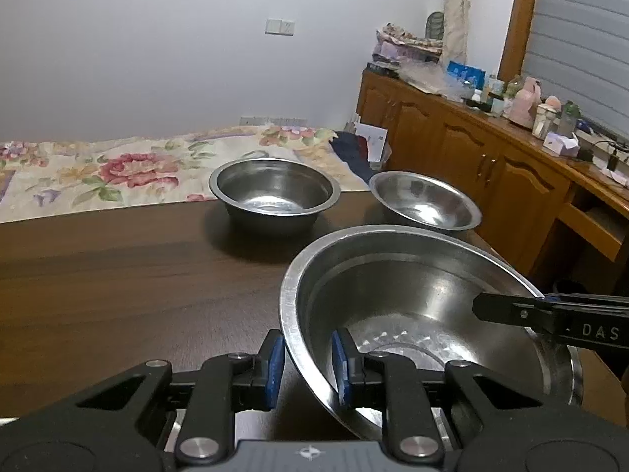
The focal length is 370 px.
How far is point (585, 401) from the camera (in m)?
0.237
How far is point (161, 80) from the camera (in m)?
1.789
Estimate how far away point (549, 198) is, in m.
1.137
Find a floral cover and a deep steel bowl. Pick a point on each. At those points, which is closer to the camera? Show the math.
Floral cover: at (110, 170), depth ≈ 102.7 cm
Deep steel bowl: at (274, 192), depth ≈ 41.9 cm
Compare the depths: 41.9 < 102.7
Answer: deep steel bowl
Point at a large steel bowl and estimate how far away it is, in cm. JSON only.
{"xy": [409, 320], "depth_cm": 23.8}
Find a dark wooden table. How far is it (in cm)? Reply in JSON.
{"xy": [60, 295], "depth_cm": 25.2}
